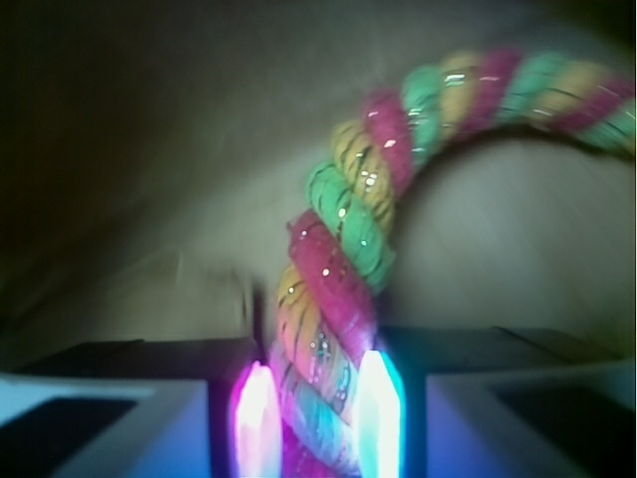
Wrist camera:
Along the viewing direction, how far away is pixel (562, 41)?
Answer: 0.097 metres.
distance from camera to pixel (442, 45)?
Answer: Close to 0.105 metres.
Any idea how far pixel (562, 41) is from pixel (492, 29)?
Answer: Straight line: 0.024 metres.
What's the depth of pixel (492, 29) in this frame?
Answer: Roughly 0.103 metres.
